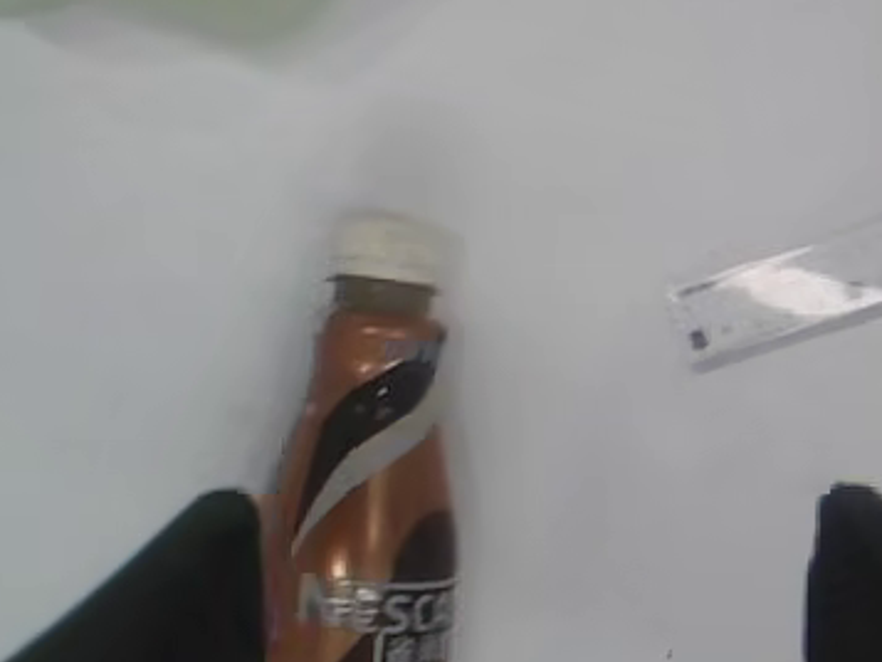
**Please say if the white cap seen at column 396, row 248 is on the left or right of the tool.**
left

**Distance, please: fingertips to the Nescafe coffee bottle seen at column 361, row 569. Round it.**
20 centimetres

**Question for the scene: gripper goes 10 centimetres ahead in its facing direction — is the white cap seen at column 396, row 248 still beyond it? Return a boolean.**
true

